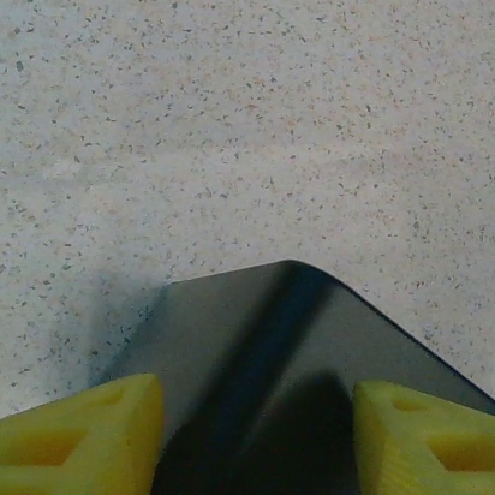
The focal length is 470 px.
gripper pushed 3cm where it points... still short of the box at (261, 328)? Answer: no
